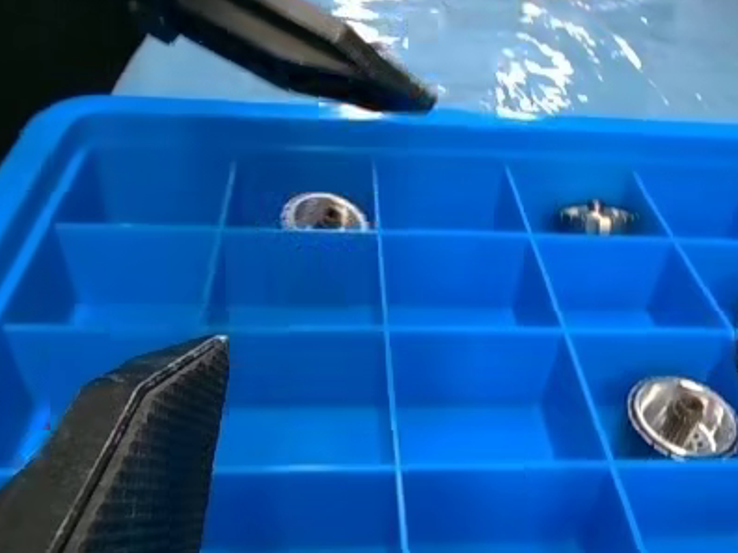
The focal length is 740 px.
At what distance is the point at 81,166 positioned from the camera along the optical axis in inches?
10.71

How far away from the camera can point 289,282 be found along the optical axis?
256mm

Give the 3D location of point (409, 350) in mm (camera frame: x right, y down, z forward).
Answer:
(12, 22, 219)

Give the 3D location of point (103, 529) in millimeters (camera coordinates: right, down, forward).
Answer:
(-23, 22, 65)

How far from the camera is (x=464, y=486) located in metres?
0.181

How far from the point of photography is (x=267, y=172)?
0.287 metres

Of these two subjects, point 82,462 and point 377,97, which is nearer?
point 82,462

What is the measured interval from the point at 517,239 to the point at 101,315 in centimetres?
14.4

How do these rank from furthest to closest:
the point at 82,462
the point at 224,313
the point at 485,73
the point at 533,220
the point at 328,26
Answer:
the point at 485,73, the point at 533,220, the point at 224,313, the point at 328,26, the point at 82,462

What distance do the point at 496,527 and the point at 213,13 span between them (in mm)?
154

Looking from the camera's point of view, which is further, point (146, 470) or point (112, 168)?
point (112, 168)

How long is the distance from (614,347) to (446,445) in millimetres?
60

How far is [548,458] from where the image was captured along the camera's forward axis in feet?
0.714

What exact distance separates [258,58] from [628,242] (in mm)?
145

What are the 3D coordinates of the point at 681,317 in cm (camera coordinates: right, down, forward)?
(10.9, 1.4, 25.4)

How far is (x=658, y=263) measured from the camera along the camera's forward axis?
265mm

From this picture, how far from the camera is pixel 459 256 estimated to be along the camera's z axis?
0.257m

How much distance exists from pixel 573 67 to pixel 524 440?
346 mm

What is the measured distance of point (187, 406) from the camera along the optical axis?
8.7 cm

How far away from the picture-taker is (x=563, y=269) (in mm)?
263

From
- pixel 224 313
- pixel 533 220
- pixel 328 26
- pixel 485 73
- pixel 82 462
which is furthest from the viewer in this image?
pixel 485 73

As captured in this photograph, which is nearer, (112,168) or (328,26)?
(328,26)
